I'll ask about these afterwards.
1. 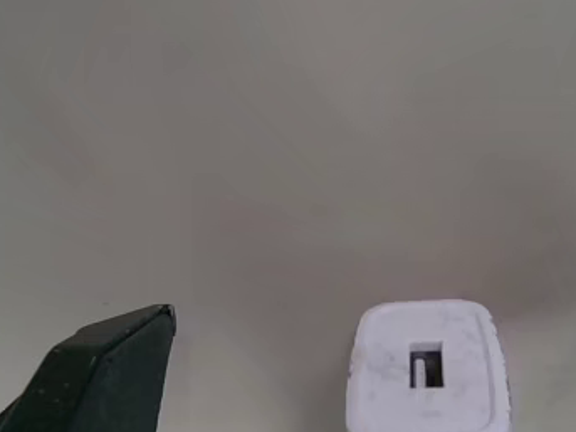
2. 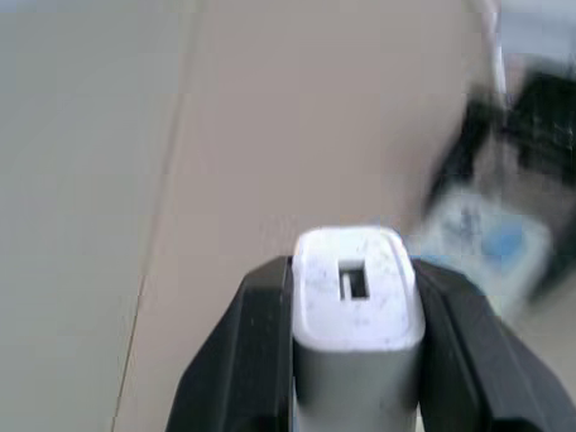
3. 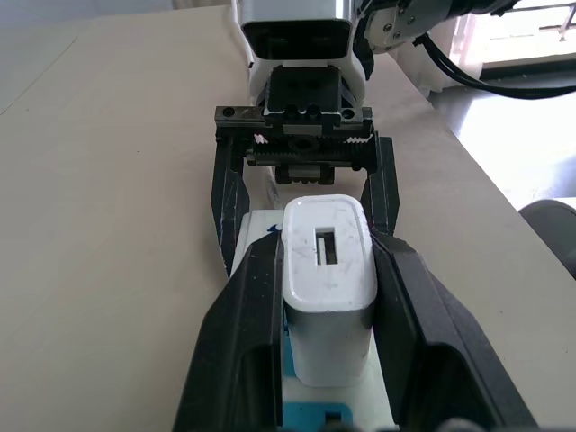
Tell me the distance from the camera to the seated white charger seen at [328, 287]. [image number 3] around 8.1 centimeters
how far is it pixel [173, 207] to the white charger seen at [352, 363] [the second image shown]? around 30.7 centimeters
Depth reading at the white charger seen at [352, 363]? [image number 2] around 7.6 centimeters
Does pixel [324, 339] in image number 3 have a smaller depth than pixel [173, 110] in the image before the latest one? yep
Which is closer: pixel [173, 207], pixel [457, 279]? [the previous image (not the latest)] pixel [457, 279]
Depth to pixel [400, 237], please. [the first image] around 11.1 centimeters
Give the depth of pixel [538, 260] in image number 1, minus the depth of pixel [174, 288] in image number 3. -5.1 centimeters
